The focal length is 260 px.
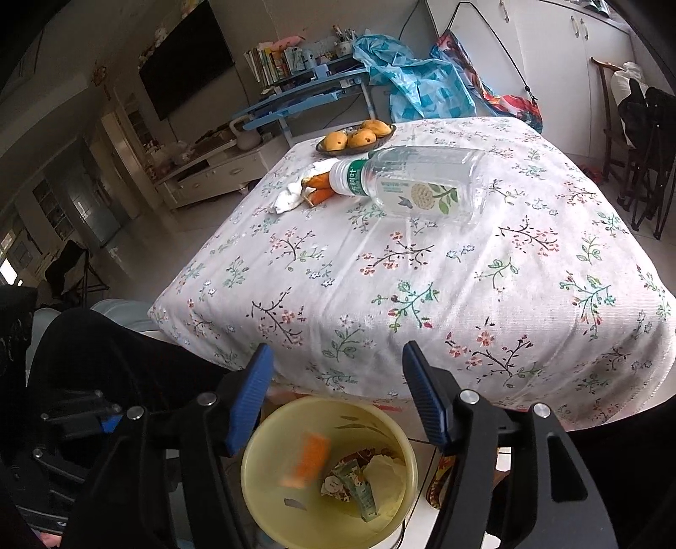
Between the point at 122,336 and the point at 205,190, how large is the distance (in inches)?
81.94

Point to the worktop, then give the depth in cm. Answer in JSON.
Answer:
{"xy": [423, 270], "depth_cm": 17.5}

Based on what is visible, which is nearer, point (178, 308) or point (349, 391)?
point (349, 391)

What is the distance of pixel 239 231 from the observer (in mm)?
315

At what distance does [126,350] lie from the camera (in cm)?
22.0

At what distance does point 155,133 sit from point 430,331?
332.7 centimetres

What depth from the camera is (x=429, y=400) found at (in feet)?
0.252

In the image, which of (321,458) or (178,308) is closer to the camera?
(178,308)

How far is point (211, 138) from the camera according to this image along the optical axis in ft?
5.172

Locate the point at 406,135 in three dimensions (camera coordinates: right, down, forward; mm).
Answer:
(124, -269, 406)

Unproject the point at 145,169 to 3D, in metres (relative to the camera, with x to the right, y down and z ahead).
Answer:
(-2.178, -1.289, 2.128)

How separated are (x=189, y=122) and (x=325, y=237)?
101.03 inches

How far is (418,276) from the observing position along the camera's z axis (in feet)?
0.566

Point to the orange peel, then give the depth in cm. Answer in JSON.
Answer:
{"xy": [306, 463], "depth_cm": 38.2}

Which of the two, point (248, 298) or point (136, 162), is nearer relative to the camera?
point (248, 298)

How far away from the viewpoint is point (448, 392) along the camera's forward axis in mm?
79

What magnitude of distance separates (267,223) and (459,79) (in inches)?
43.18

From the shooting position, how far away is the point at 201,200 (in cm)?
220.3

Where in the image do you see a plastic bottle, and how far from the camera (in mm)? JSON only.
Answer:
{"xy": [418, 182], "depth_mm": 188}

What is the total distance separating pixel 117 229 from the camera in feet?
10.522
